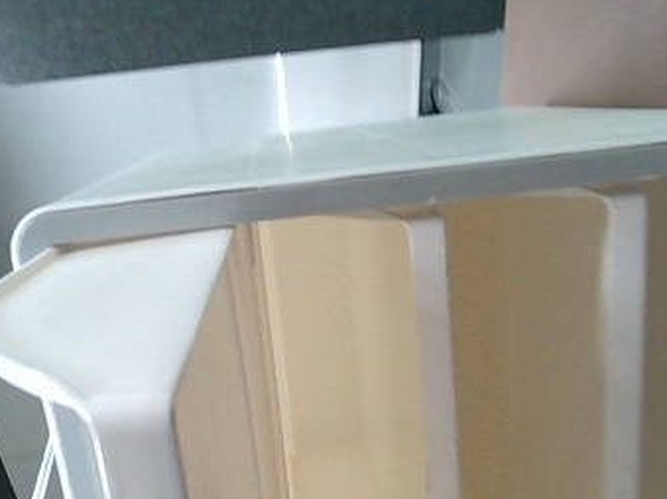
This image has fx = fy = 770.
Q: What distance separates the spot at (634, 362) from the camera? Spell it out.
A: Twenty-eight centimetres.
Q: What's the camera's distance to the spot at (553, 179)? Spell it out.
A: Twenty-five centimetres.
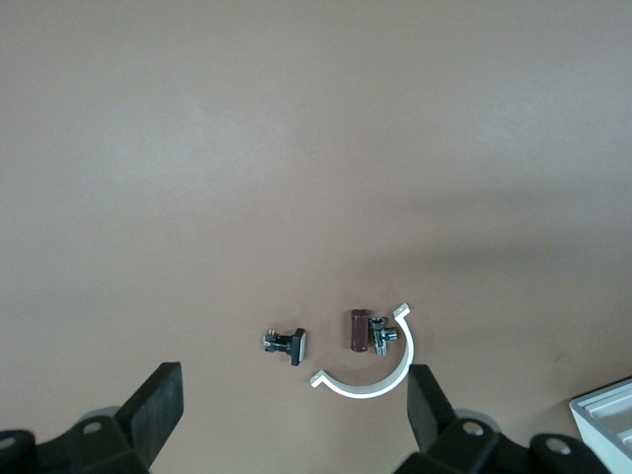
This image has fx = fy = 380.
Q: What distance separates the spot at (562, 397) from the camera? Spell it out.
A: Sixty-three centimetres.
Q: What's the camera's distance to the spot at (446, 298)? Spell it out.
A: Sixty centimetres.
